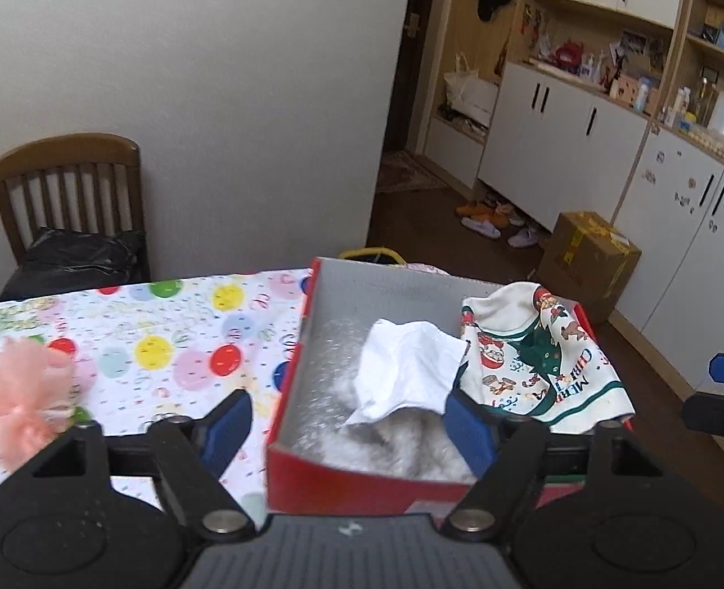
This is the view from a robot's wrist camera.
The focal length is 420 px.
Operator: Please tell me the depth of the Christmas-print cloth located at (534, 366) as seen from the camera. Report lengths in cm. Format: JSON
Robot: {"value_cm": 34.7}
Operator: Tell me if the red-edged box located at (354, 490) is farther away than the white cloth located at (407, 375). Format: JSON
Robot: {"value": false}
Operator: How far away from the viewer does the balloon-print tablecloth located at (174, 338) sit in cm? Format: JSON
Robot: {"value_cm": 42.1}
